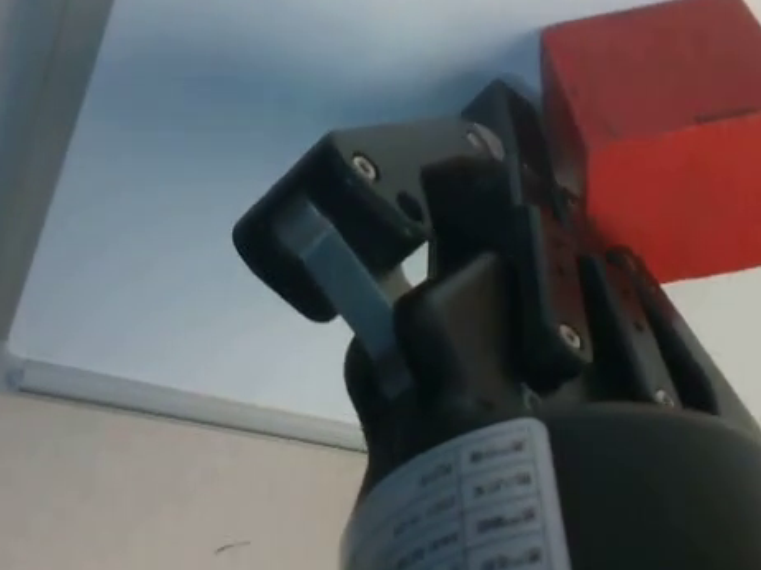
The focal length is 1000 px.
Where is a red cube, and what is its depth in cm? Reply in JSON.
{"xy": [682, 112], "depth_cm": 22.4}
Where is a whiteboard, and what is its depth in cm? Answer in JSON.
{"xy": [300, 0], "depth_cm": 25.4}
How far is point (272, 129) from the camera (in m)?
0.280
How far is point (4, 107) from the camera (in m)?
0.270
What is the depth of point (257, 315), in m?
0.331
